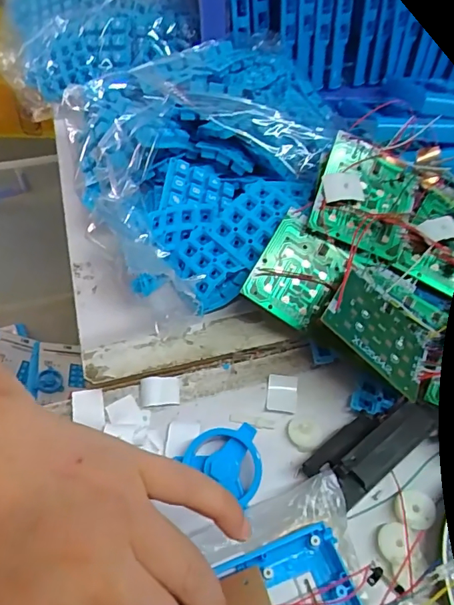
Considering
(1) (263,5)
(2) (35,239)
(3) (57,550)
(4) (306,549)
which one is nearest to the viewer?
(3) (57,550)

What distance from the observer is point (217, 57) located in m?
0.416

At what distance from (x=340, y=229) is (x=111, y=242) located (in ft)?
0.563

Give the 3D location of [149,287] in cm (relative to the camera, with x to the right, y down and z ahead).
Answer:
(-5.8, -1.1, 36.0)

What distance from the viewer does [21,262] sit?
132.1cm

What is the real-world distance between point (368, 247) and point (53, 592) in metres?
0.279

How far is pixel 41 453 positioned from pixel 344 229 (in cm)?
24.4

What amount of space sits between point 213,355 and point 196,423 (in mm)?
49

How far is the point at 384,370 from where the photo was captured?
0.931 ft

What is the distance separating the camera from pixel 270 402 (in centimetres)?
32.9

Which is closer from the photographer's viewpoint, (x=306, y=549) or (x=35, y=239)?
(x=306, y=549)

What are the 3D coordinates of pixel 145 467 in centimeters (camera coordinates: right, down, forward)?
(-3.5, 7.1, 20.6)

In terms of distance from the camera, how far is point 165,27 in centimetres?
47.2

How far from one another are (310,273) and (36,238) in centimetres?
112.0

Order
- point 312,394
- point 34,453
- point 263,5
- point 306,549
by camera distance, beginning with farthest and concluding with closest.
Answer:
point 263,5 > point 312,394 > point 306,549 > point 34,453

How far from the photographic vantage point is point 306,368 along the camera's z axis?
350mm

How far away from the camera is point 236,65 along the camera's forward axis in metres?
0.410

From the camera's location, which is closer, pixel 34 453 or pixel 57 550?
pixel 57 550

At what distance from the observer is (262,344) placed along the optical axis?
349mm

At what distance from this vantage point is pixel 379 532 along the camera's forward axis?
0.928 ft

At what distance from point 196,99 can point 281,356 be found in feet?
0.694

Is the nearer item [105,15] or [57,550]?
[57,550]

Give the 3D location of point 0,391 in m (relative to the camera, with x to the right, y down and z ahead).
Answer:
(-0.098, 0.039, 0.209)
